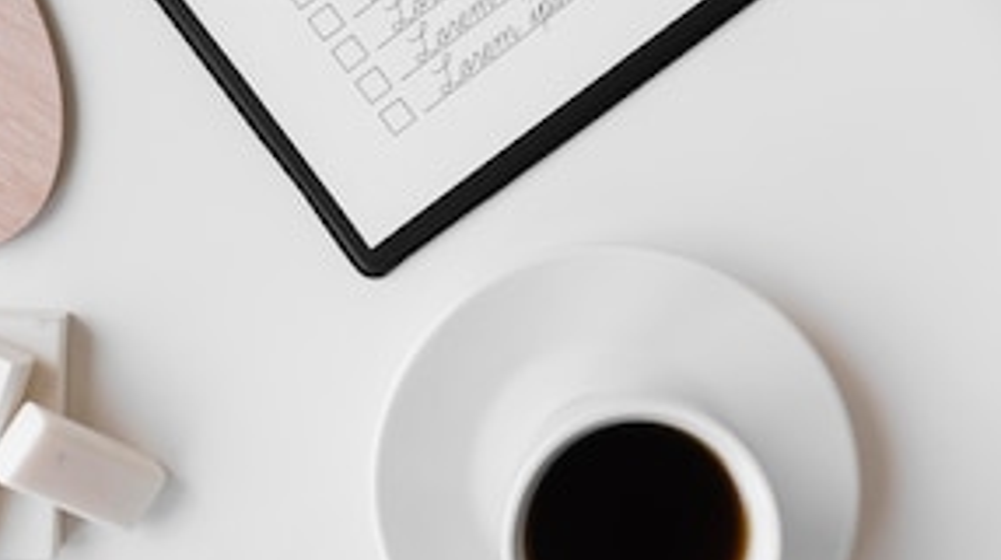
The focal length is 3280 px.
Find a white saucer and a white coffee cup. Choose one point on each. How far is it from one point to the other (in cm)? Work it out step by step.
White saucer: at (575, 358), depth ≈ 85.6 cm
White coffee cup: at (642, 547), depth ≈ 85.1 cm
Offset across the image ≈ 5.1 cm
Depth offset = 85.6 − 85.1 = 0.5 cm
Distance = √(offset across the image² + depth offset²) = √(5.1² + 0.5²) = 5.1 cm
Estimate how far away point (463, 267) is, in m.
0.875
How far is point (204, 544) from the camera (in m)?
0.889
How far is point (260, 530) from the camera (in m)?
0.887
